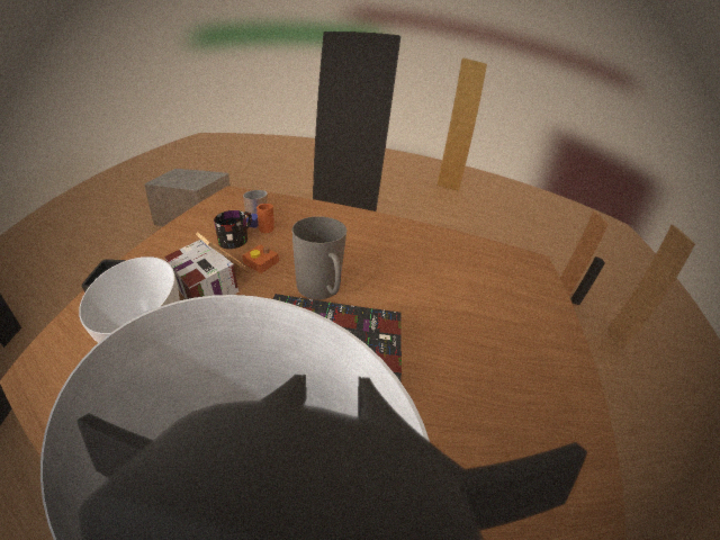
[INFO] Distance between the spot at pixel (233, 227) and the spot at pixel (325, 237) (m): 0.24
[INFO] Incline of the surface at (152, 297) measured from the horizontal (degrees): 52
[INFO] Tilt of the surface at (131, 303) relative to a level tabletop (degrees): 52
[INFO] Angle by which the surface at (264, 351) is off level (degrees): 89
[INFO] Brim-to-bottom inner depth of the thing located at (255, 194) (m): 0.05
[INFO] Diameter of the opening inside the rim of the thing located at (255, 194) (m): 0.07
